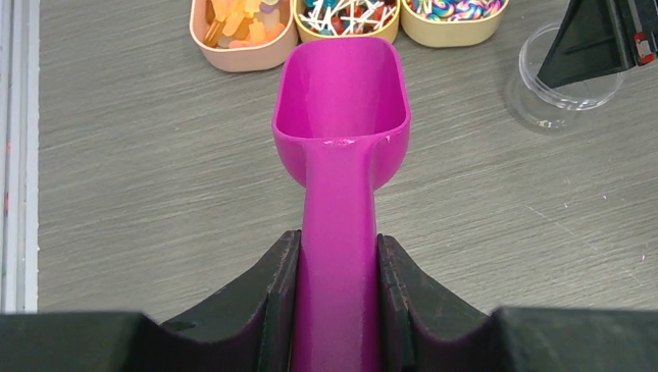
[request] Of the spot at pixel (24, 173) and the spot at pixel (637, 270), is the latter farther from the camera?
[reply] no
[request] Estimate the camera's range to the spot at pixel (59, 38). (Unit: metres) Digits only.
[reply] 0.500
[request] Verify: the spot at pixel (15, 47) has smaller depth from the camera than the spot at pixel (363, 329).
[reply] no
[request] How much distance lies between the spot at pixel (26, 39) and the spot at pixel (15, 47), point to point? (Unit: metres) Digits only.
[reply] 0.016
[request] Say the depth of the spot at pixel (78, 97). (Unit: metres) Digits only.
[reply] 0.468
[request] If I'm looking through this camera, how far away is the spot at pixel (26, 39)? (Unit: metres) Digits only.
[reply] 0.511
